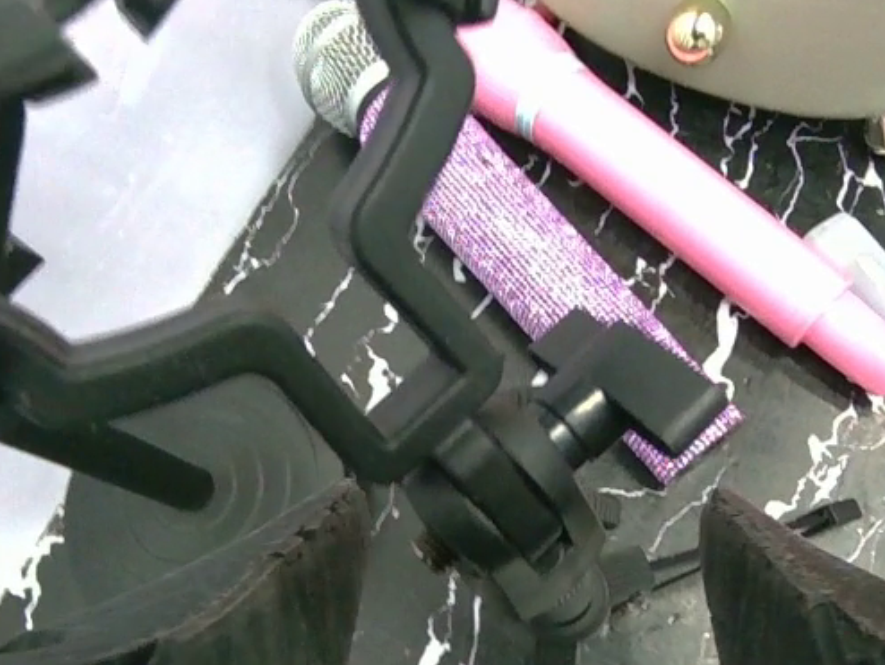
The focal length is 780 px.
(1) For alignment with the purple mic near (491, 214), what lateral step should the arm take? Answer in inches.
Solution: 0.6 inches to the left
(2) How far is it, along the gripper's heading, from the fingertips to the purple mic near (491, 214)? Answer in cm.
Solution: 15.0 centimeters
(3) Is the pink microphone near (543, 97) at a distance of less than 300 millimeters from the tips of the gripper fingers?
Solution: Yep
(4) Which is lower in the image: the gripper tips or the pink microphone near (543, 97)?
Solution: The gripper tips
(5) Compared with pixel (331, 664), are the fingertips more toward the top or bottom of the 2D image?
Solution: Top
